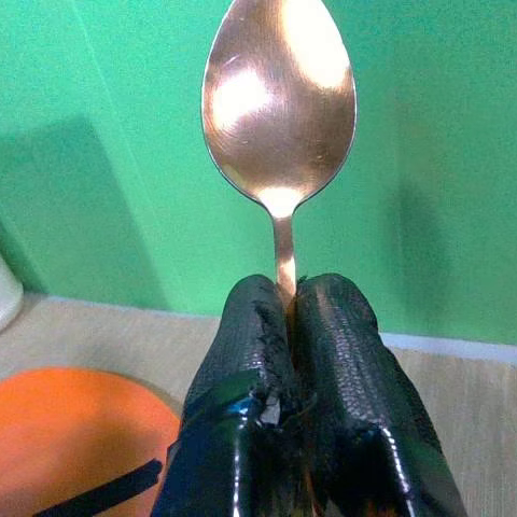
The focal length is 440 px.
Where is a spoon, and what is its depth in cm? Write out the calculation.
Pixel: (279, 99)
Edge pixels: (213, 159), (344, 159)
Apparent span = 344 - 213 = 131 px
Real span ~ 3.5 cm
Depth = focal length * real span / apparent span = 440 * 3.5 / 131 = 11.8 cm
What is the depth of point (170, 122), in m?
0.288
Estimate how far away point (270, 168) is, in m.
0.116
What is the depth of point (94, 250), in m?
0.400
